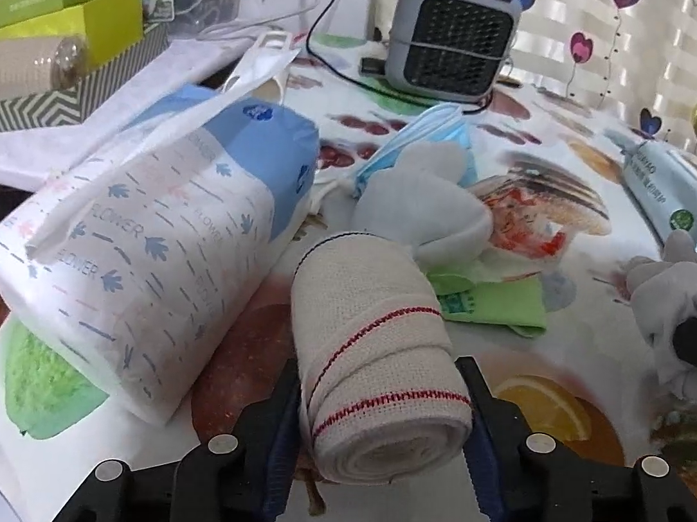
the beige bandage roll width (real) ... 4.0 cm
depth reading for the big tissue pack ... 10.1 cm
